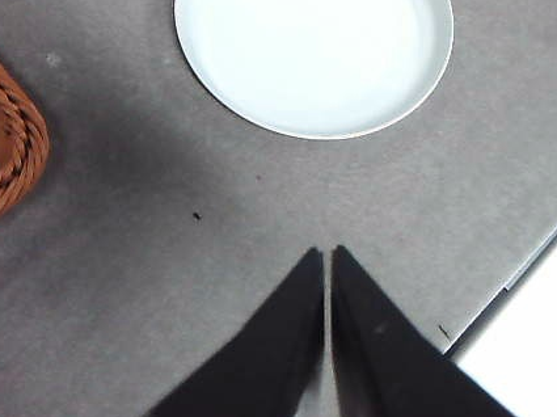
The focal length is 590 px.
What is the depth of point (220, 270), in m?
0.346
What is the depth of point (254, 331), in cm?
8.8
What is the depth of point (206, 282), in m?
0.342
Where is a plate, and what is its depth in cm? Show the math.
Pixel: (312, 15)
Edges: (174, 19), (452, 19)
Size in pixels = 452 - 174 = 278 px
True size ≈ 18.9 cm
Depth = focal length · true size / size in pixels = 590 · 18.9 / 278 = 40.1 cm
